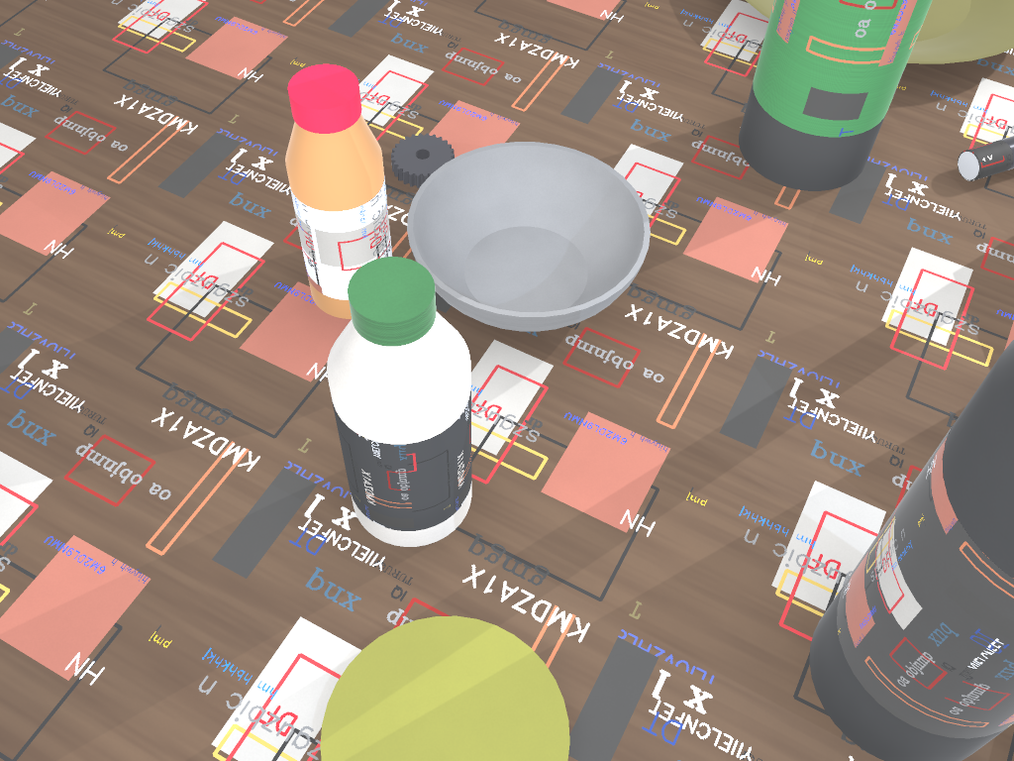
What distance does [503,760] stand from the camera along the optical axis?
15.50 inches

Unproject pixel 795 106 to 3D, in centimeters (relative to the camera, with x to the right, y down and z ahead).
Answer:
(15.5, -14.7, 54.9)

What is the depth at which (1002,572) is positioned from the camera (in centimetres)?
28.5

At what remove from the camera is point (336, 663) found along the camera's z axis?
1.374ft

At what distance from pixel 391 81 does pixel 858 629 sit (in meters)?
0.433

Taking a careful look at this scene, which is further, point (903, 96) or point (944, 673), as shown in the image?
point (903, 96)

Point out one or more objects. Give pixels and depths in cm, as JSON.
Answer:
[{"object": "gear", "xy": [419, 158], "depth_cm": 59.3}, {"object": "bowl", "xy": [529, 235], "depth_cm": 55.7}]

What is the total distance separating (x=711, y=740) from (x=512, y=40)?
454 millimetres

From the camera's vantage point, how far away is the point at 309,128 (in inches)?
17.11

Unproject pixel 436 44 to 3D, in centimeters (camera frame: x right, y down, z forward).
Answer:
(-4.6, -21.7, 66.1)

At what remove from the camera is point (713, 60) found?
0.657 meters

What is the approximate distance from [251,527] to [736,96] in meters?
0.397

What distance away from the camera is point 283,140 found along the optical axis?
60.4cm

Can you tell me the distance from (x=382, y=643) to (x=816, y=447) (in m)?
0.222

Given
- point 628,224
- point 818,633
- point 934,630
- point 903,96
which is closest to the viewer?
point 934,630

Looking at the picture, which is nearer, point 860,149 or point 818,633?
point 818,633

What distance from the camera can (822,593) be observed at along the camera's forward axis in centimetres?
44.2

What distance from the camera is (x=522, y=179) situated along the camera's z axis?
558 mm
